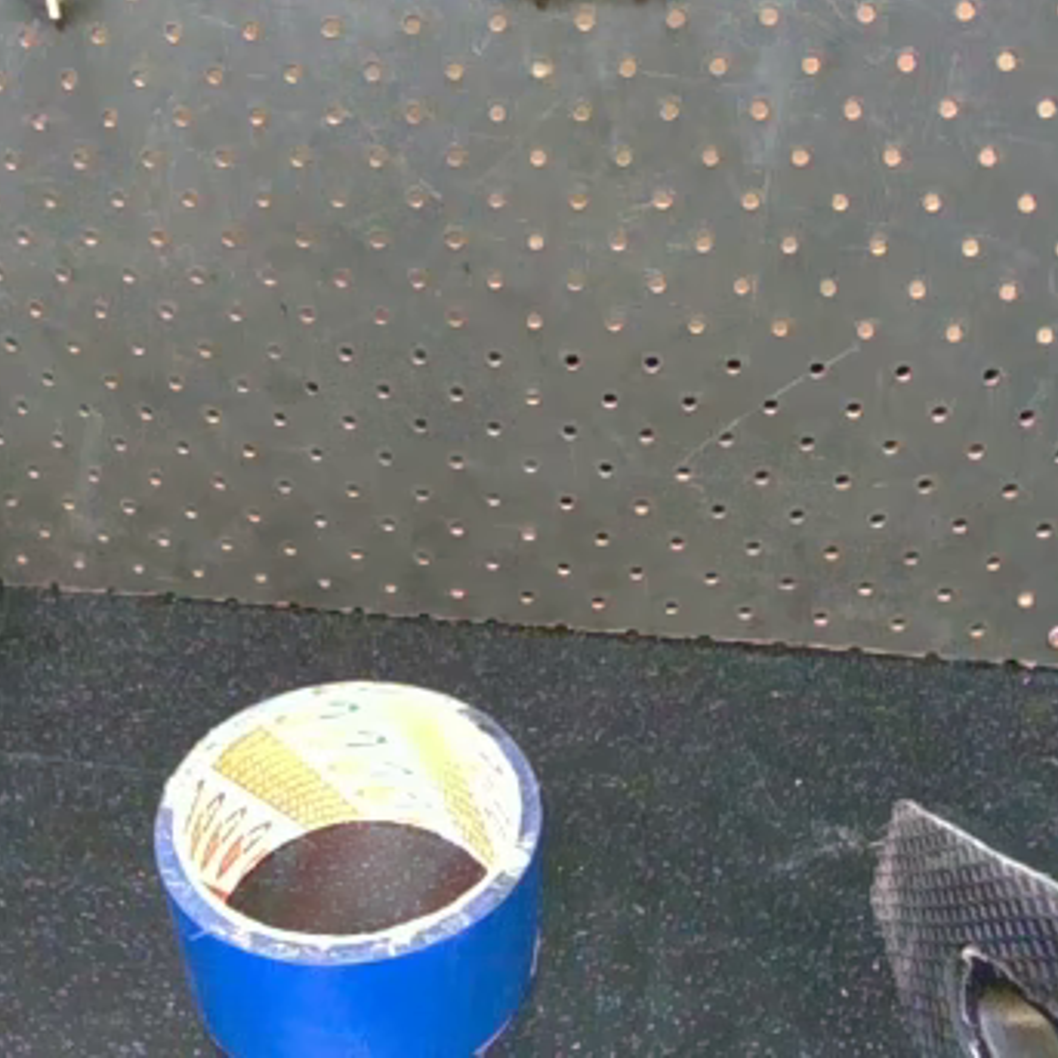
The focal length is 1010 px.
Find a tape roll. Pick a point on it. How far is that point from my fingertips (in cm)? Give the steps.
Where the fingertips would meet: at (417, 823), depth ≈ 9.9 cm
Tape roll: at (347, 840), depth ≈ 29.7 cm
Forward = object depth − fingertip depth = 29.7 − 9.9 = 19.8 cm
Right of the fingertips ≈ -2.0 cm
Down from the fingertips ≈ 6.6 cm
Distance = √(forward² + right² + down²) = √(19.8² + (-2.0)² + 6.6²) = 21.0 cm
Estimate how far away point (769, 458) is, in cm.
33.8
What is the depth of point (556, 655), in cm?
36.7
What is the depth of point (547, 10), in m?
0.296
